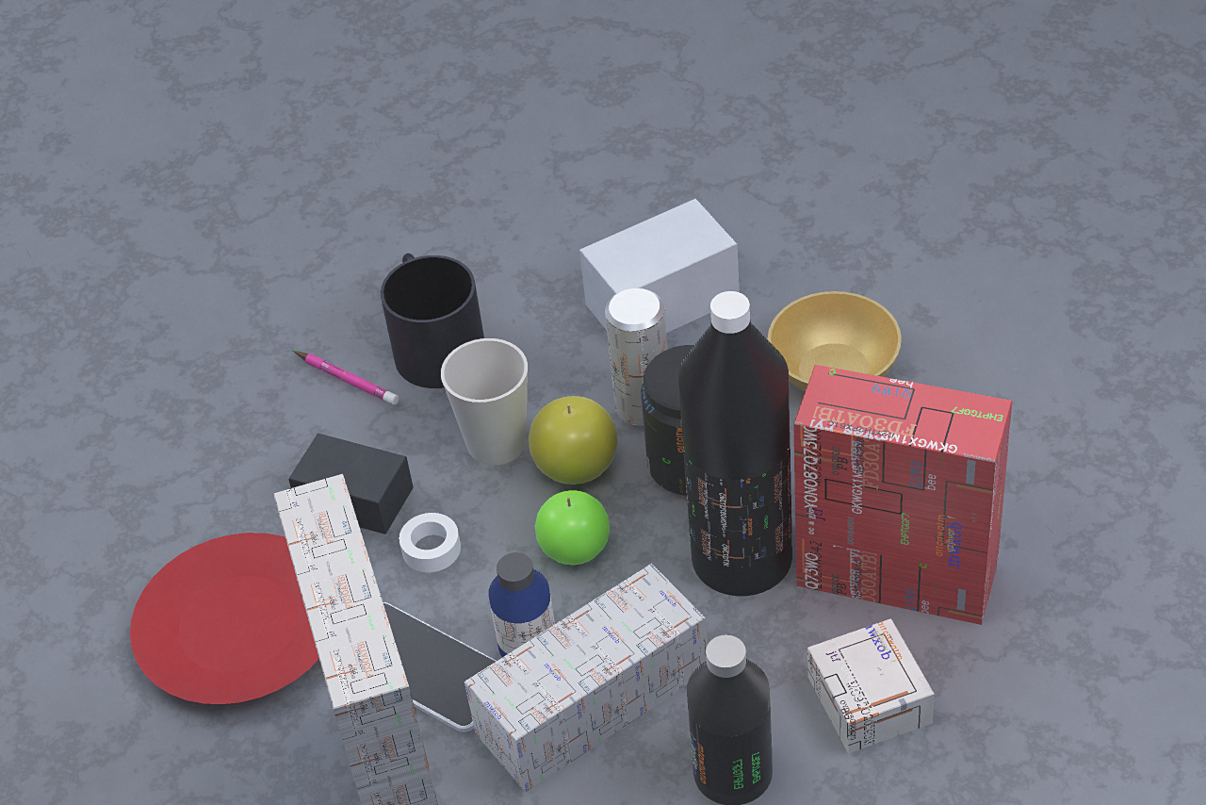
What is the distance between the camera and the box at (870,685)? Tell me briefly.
Looks like 1.76 m.
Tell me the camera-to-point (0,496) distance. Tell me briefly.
Looks like 2.02 m.
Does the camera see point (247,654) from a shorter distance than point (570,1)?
Yes
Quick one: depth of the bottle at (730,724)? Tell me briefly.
1.66 m, roughly.
